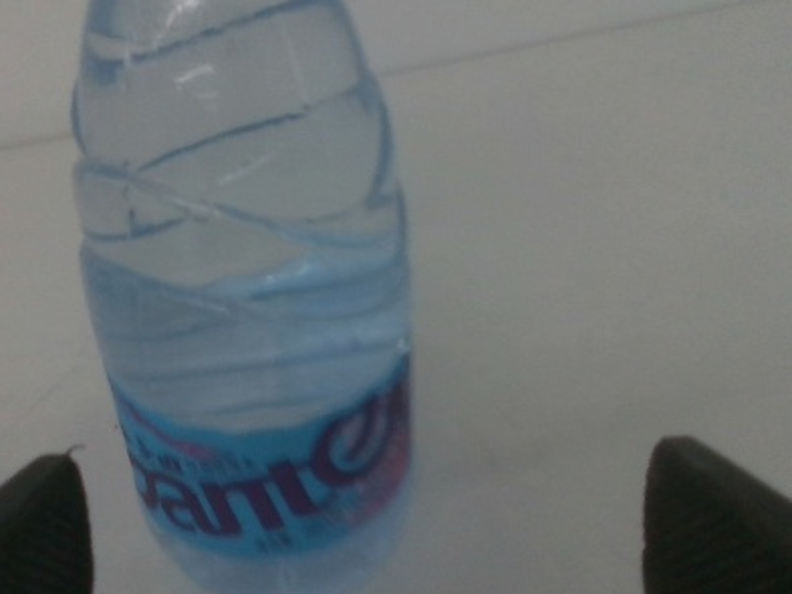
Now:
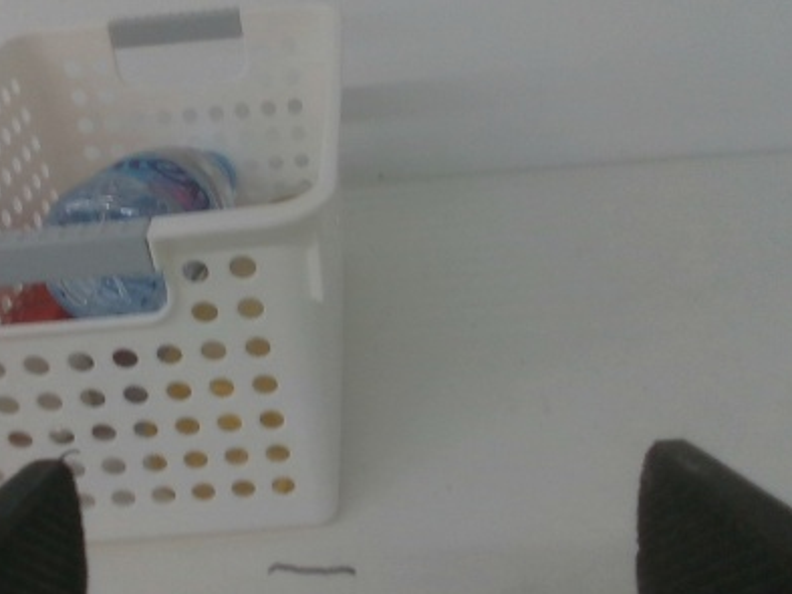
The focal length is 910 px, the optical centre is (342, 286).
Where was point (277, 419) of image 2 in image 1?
out of view
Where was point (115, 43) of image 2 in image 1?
out of view
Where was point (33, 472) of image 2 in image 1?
on the gripper
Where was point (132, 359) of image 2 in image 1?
out of view
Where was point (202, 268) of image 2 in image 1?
out of view
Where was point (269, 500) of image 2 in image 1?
out of view
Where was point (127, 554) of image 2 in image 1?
out of view
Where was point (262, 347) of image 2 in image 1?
out of view
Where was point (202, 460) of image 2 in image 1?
out of view
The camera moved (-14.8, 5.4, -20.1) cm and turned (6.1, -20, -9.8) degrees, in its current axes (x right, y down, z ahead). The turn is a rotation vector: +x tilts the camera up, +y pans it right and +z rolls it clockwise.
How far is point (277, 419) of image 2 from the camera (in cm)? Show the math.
Same point in image 1: out of view, so can't triangulate
Depth by eye ≈ 33.3 cm
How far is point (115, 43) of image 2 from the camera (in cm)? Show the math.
Same point in image 1: out of view, so can't triangulate
Depth by eye ≈ 50.3 cm
